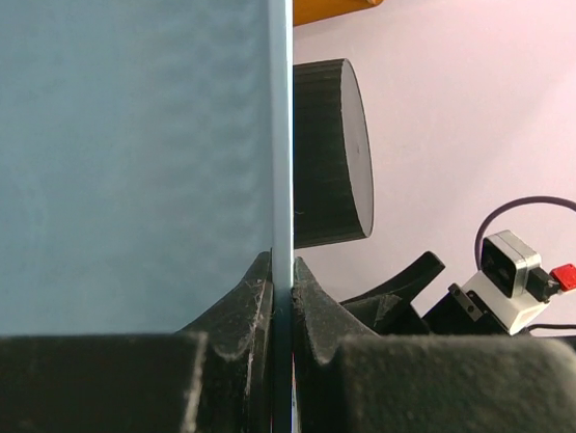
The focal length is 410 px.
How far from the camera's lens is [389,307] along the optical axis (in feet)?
1.23

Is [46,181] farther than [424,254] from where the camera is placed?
No

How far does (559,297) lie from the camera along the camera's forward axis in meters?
0.77

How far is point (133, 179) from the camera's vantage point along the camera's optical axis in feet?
0.62

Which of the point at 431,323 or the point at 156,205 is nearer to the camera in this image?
the point at 156,205

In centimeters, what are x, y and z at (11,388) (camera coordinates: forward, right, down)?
(3.1, -2.1, 1.3)

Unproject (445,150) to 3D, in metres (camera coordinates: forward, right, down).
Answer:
(0.754, 0.294, -0.124)

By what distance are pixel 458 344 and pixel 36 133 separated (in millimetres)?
212

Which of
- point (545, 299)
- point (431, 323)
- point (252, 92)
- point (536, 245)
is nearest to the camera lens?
point (252, 92)

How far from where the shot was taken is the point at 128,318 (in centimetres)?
19.8

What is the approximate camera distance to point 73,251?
196 millimetres

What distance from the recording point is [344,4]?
24.89 inches

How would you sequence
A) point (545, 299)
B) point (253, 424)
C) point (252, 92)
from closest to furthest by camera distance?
1. point (253, 424)
2. point (252, 92)
3. point (545, 299)

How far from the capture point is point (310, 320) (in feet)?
0.27

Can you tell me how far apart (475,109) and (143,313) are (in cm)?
70.6

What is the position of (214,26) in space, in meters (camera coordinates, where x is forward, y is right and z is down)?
(0.184, -0.034, -0.087)

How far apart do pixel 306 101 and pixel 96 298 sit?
0.789ft

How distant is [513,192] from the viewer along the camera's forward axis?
74.1cm

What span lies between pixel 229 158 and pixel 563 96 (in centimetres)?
71.5

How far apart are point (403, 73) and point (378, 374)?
78.7 cm

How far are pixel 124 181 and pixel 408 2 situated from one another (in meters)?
0.69

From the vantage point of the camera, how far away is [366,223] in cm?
41.5

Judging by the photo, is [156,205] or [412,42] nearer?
[156,205]
